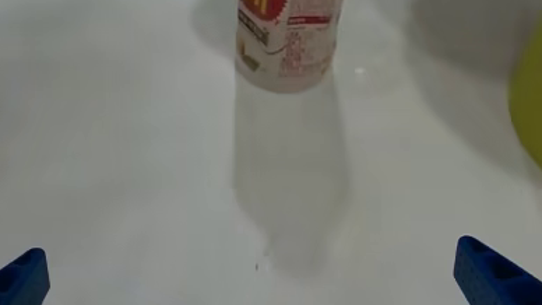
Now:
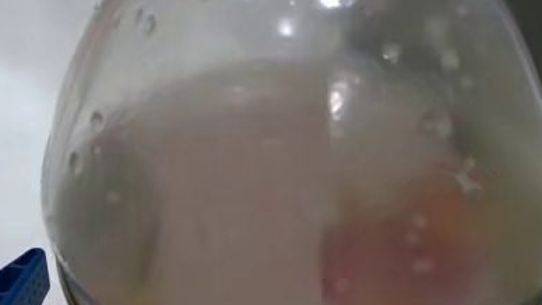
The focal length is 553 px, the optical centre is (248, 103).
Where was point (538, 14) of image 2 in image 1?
out of view
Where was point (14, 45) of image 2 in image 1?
out of view
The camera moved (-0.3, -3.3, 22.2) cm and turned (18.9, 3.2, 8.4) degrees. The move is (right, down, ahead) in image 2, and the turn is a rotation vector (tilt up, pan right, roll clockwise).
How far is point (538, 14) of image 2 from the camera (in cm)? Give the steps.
Same point in image 1: out of view, so can't triangulate
Depth by eye ≈ 25.3 cm
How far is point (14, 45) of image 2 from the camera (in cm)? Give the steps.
Same point in image 1: out of view, so can't triangulate
Depth by eye ≈ 41.8 cm
